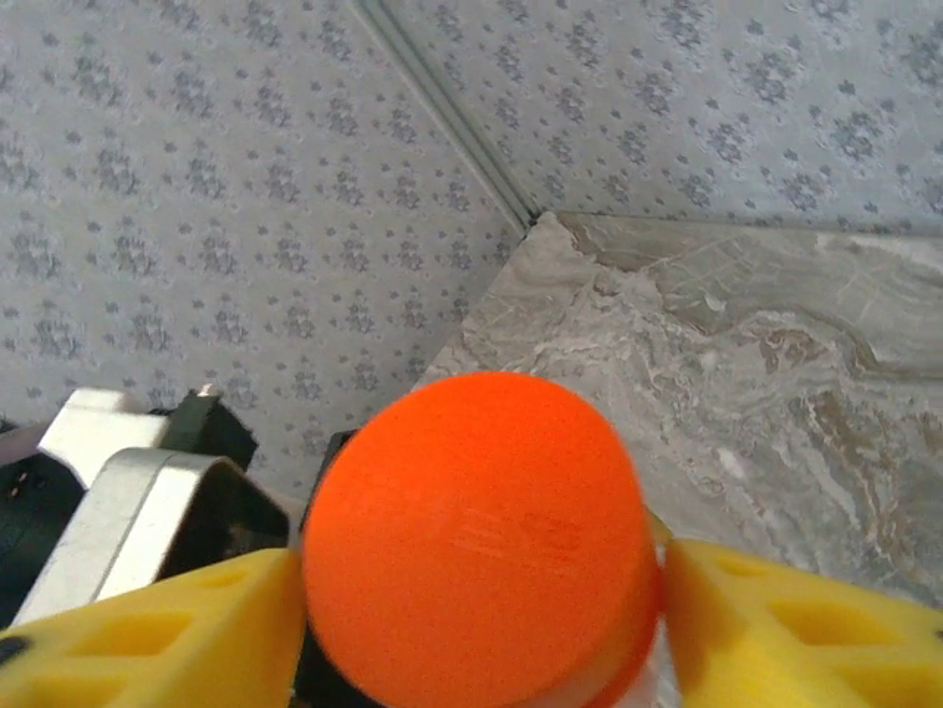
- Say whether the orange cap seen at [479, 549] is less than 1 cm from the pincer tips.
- No
